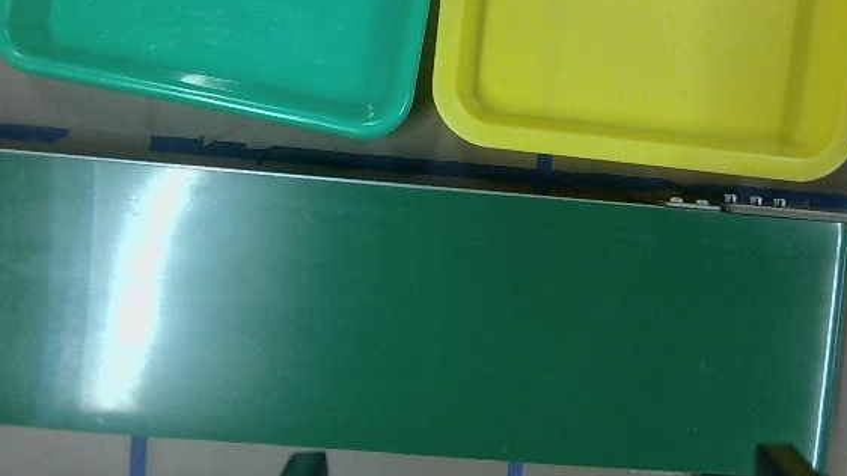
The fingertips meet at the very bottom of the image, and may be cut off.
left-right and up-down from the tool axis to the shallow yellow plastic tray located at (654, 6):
Right: 9.4 centimeters; up: 15.4 centimeters
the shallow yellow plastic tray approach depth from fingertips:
30.2 centimeters
